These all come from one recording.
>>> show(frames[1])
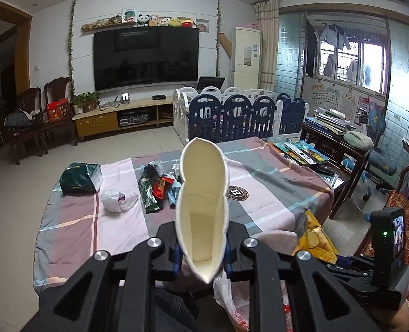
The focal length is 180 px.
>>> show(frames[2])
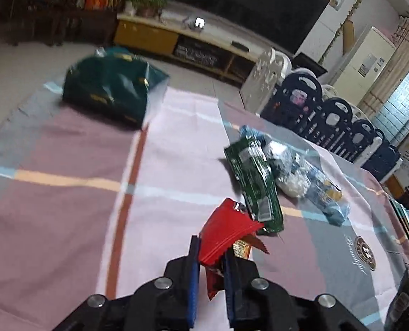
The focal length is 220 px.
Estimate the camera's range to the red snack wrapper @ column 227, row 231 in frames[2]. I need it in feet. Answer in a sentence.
The camera depth at the red snack wrapper @ column 227, row 231 in frames[2] is 0.3 feet.
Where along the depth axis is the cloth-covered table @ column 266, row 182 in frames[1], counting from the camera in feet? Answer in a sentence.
From the lens, the cloth-covered table @ column 266, row 182 in frames[1] is about 2.0 feet away.
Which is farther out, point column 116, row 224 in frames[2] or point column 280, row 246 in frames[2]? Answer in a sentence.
From the camera's viewpoint, the farther of point column 116, row 224 in frames[2] and point column 280, row 246 in frames[2] is point column 280, row 246 in frames[2].
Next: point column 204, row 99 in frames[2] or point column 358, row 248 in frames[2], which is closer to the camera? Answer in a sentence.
Out of point column 204, row 99 in frames[2] and point column 358, row 248 in frames[2], closest to the camera is point column 358, row 248 in frames[2].
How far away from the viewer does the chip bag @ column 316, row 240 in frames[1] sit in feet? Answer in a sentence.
The camera is separated from the chip bag @ column 316, row 240 in frames[1] by 0.7 feet.
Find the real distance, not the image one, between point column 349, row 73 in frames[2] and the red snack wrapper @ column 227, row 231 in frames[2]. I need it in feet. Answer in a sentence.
The distance from point column 349, row 73 in frames[2] to the red snack wrapper @ column 227, row 231 in frames[2] is 9.4 feet.
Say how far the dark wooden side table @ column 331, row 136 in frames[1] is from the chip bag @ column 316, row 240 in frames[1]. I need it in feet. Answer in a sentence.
From the dark wooden side table @ column 331, row 136 in frames[1] to the chip bag @ column 316, row 240 in frames[1] it is 3.2 feet.
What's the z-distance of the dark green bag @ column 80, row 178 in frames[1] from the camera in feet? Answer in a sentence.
The estimated depth of the dark green bag @ column 80, row 178 in frames[1] from the camera is 1.6 feet.
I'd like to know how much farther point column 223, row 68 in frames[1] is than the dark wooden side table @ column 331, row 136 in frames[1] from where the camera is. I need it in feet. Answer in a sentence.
Along the optical axis, point column 223, row 68 in frames[1] is offset behind the dark wooden side table @ column 331, row 136 in frames[1] by 6.3 feet.
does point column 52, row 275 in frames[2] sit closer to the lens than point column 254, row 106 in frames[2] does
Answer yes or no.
yes
